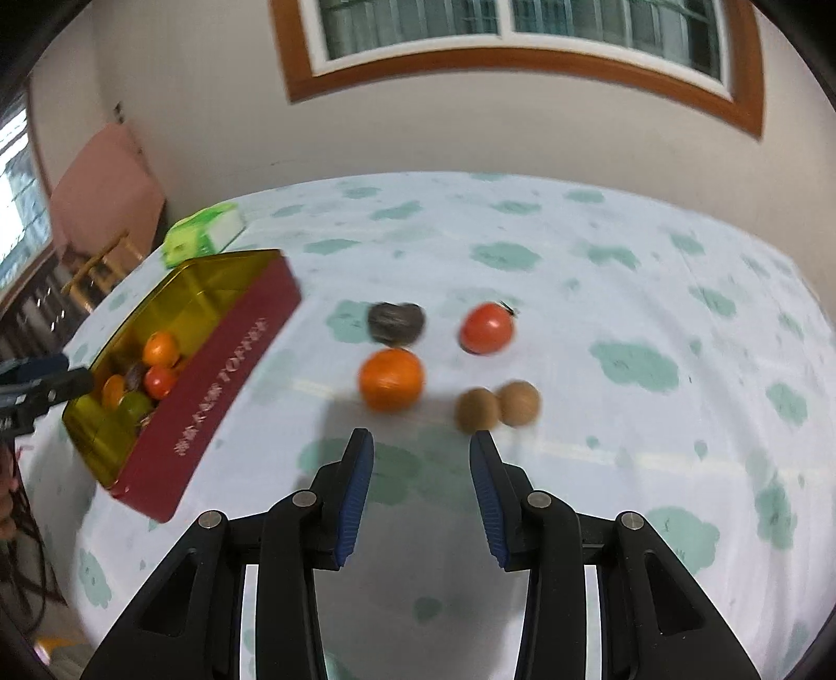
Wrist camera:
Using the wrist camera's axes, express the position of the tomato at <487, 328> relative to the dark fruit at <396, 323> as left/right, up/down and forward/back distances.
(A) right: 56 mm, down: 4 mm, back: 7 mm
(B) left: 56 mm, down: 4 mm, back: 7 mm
A
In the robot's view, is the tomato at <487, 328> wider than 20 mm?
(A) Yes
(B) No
A
